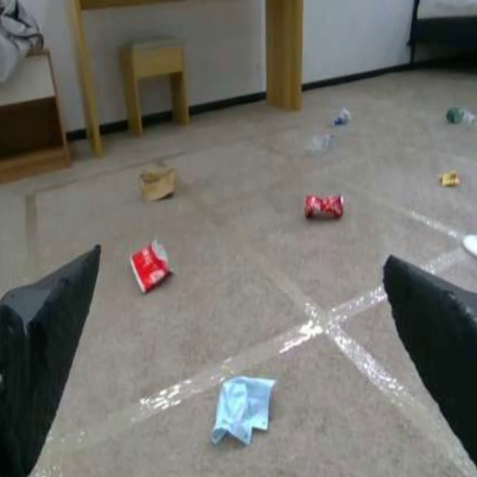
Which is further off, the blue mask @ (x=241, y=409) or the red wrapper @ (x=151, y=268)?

The red wrapper.

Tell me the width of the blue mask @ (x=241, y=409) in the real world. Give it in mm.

96 millimetres.

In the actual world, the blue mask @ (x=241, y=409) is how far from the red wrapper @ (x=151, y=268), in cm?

47.4 centimetres.

